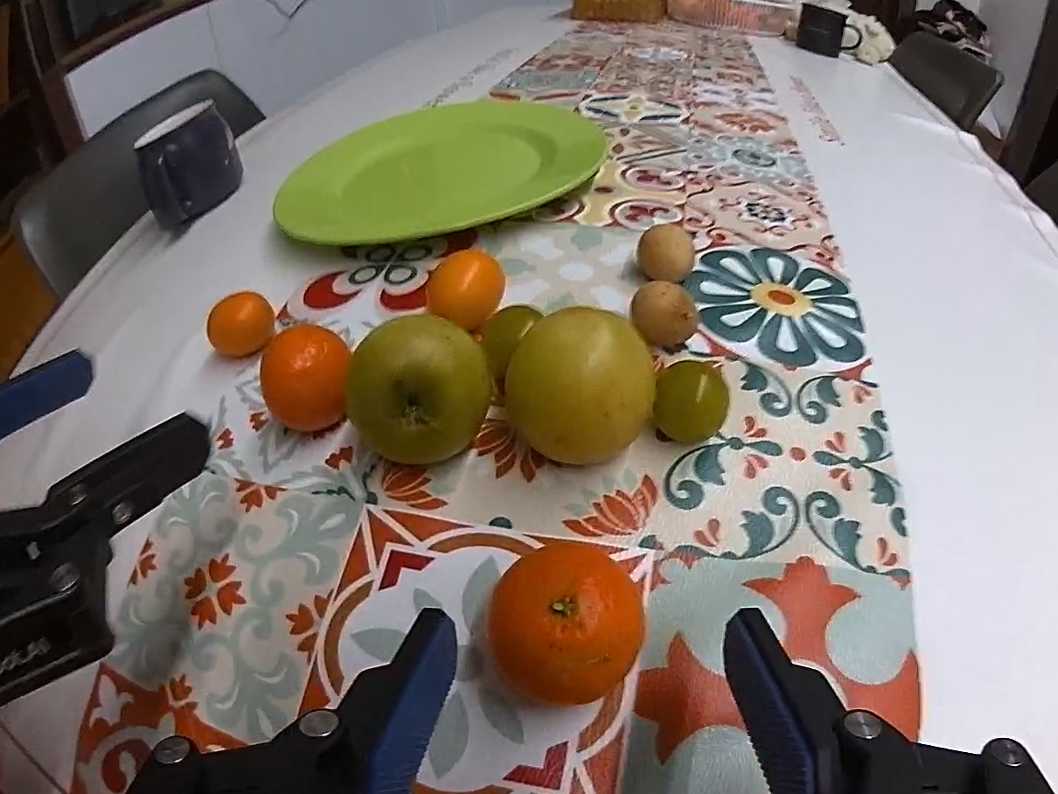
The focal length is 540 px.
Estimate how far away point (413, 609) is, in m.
0.15
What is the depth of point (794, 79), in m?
0.52
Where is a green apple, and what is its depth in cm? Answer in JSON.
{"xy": [419, 378], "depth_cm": 15.3}
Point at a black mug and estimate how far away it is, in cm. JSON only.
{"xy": [827, 38], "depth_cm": 63.9}
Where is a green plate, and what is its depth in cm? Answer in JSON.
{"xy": [448, 168], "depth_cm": 30.8}
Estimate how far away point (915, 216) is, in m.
0.31
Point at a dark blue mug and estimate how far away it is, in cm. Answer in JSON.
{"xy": [191, 168], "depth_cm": 28.1}
